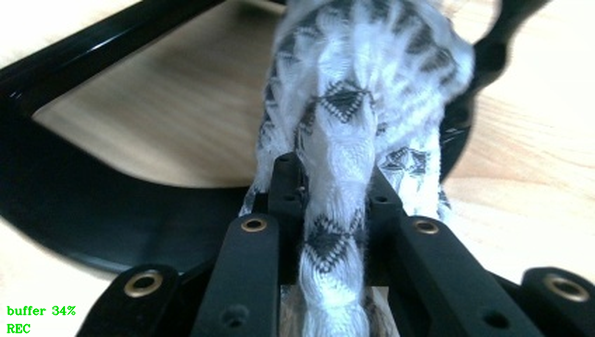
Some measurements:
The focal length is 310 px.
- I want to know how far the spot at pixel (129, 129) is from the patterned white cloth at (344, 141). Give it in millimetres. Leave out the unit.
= 129
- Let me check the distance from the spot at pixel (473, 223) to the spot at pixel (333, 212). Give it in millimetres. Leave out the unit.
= 88
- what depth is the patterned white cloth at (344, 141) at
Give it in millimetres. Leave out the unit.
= 79
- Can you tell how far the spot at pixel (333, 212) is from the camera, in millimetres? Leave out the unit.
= 74
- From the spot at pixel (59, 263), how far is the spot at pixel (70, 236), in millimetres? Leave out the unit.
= 20
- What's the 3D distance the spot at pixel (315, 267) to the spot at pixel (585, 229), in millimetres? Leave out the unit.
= 134
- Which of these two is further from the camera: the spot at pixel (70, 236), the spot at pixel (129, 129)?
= spot at pixel (129, 129)
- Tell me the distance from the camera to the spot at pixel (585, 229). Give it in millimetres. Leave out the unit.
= 130
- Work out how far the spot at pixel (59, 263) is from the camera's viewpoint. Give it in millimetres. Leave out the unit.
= 113
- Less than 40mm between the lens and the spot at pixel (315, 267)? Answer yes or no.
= no
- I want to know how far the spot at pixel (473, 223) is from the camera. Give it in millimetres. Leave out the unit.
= 130
